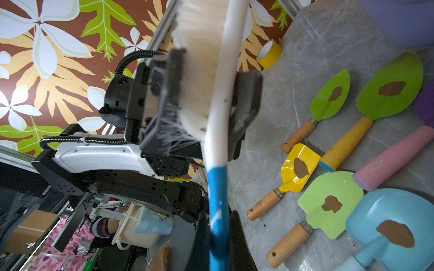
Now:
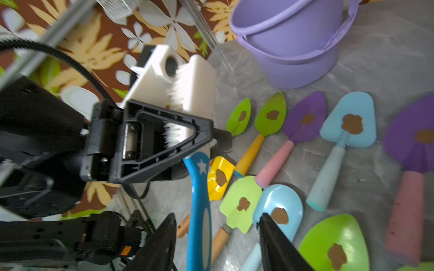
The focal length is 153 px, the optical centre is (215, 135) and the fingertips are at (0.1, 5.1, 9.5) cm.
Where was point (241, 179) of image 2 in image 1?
[330, 173]
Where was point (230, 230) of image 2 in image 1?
[310, 229]
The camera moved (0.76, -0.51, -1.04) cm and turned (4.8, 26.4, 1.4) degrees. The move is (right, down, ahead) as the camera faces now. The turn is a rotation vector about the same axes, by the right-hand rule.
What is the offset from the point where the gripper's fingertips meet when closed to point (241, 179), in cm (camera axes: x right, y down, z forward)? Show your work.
Match in image 1: (330, 173)
Lens distortion: small
With the camera's turn undone = (330, 173) rotated by (-4.8, -26.4, -1.4) degrees = (245, 177)
Shift in x = 245 − 241 = 4 px, too small to triangulate
Estimated depth ≈ 32.9 cm
Right of the camera ≈ 5.6 cm
Down from the camera ≈ 8.9 cm
Offset = (right, down, depth) − fingertips = (5.6, 8.9, 32.9) − (0.1, 5.1, 9.5) = (5.5, 3.8, 23.4) cm
Between the fingers? no
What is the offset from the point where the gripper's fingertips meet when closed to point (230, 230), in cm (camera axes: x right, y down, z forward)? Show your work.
Match in image 1: (310, 229)
Lens distortion: small
With the camera's turn undone = (310, 229) rotated by (-4.8, -26.4, -1.4) degrees = (234, 230)
Shift in x = 234 − 230 = 4 px, too small to triangulate
Estimated depth ≈ 29.4 cm
Right of the camera ≈ 2.8 cm
Down from the camera ≈ 17.1 cm
Offset = (right, down, depth) − fingertips = (2.8, 17.1, 29.4) − (0.1, 5.1, 9.5) = (2.7, 12.0, 19.9) cm
Between the fingers? no
